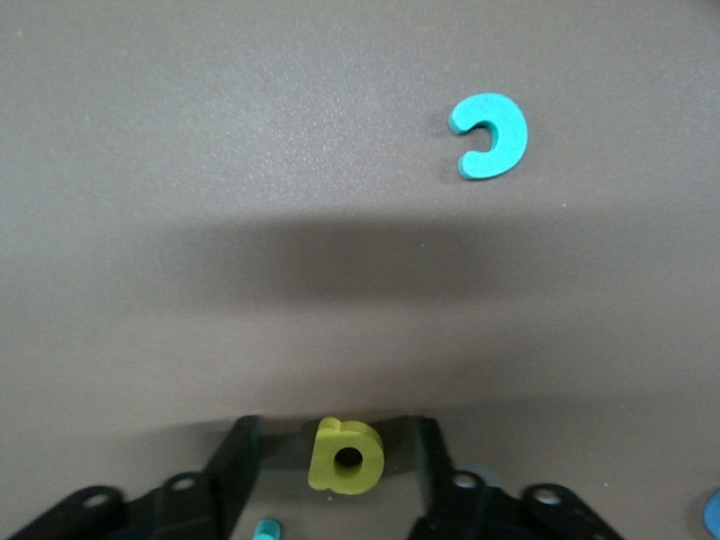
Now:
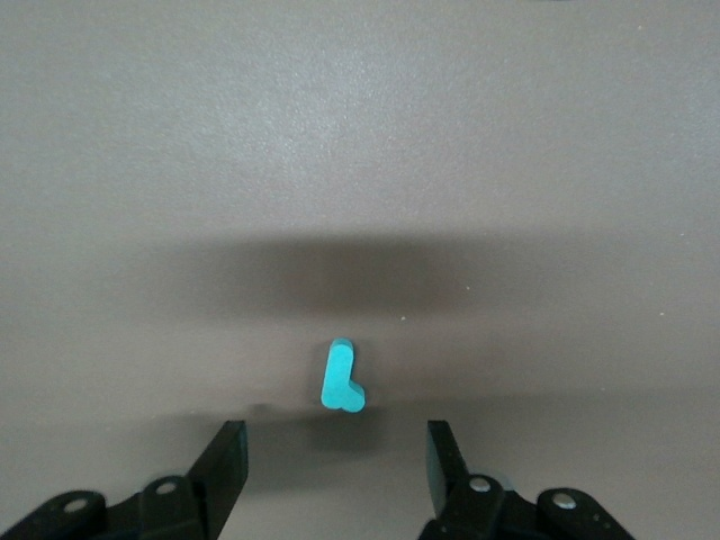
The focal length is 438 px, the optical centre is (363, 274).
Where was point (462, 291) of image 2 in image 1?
[390, 470]
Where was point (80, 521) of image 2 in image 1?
on the gripper
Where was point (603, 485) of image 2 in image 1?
out of view
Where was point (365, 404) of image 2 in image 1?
out of view
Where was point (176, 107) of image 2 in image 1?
[82, 303]
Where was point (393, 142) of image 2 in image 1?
[307, 329]
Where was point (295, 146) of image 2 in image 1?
[206, 337]
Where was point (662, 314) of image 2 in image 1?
[606, 484]
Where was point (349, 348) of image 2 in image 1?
[273, 532]
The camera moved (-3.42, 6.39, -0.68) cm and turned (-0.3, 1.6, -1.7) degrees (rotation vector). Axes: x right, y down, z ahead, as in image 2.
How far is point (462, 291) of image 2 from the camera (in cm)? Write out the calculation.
Same point in image 1: (390, 470)
Lens distortion: small
Corrected for the turn = (390, 470) rotated by (0.3, -1.6, 1.7) degrees = (372, 468)
Disparity in y = 468 - 291 = 177 px
Pixels from centre = 468 - 274 = 194 px
Depth = (focal length * move down - pixels from centre * move ahead) / disparity = (438 * 6.39 - 194 * (-0.68)) / 177 = (2798.82 - (-131.92)) / 177 = 2930.74 / 177 = 16.6 cm
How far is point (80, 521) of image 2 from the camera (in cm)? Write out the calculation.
Same point in image 1: it moves with the camera, so can't triangulate
Depth by eye ≈ 9.8 cm
